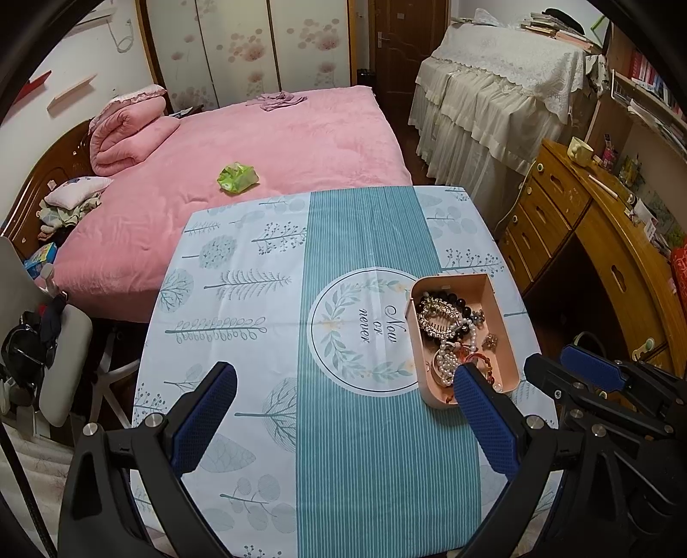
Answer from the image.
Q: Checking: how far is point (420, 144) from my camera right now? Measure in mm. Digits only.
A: 1778
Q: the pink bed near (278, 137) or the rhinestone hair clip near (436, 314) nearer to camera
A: rhinestone hair clip
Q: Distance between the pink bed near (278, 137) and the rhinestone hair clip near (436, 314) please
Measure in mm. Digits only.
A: 1091
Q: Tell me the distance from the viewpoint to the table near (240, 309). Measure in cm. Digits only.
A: 39.9
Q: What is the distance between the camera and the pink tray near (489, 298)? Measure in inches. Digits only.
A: 13.7
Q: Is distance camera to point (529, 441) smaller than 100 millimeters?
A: yes
